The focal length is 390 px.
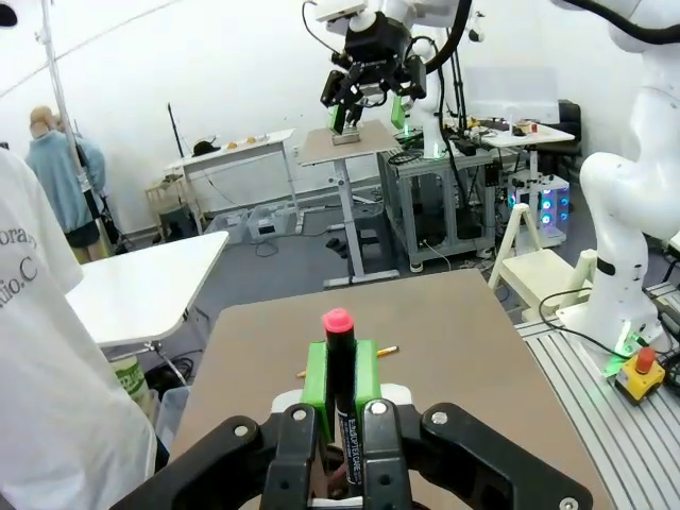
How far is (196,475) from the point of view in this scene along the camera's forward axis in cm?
8.4

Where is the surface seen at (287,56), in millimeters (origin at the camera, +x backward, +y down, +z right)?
(-3582, -2131, -564)

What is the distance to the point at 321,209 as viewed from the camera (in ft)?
13.59

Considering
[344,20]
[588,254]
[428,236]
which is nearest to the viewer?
[344,20]

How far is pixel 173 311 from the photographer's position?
898mm

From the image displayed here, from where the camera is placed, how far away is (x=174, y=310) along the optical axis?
90.3 centimetres

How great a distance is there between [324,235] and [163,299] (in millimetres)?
2613

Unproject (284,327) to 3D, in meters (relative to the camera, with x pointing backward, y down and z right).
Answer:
(-0.778, 0.134, -0.118)

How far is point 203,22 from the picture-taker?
332.1 cm

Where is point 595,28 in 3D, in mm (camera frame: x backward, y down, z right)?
(-2378, -2039, 2206)

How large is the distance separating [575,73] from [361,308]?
3615mm

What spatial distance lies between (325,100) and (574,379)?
0.70 meters

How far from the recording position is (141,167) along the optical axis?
157.47 inches

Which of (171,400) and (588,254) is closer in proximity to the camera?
(588,254)

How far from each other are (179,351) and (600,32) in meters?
4.13

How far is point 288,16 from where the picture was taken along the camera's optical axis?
337.7cm

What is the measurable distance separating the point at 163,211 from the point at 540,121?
3579 mm

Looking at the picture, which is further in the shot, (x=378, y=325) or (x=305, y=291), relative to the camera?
(x=305, y=291)

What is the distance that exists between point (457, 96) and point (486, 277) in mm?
1316

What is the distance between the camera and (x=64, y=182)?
6.711 feet

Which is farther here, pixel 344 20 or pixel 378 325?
pixel 378 325

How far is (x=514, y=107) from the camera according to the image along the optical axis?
2150 millimetres

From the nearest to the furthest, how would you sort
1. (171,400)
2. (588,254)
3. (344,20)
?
(344,20) < (588,254) < (171,400)
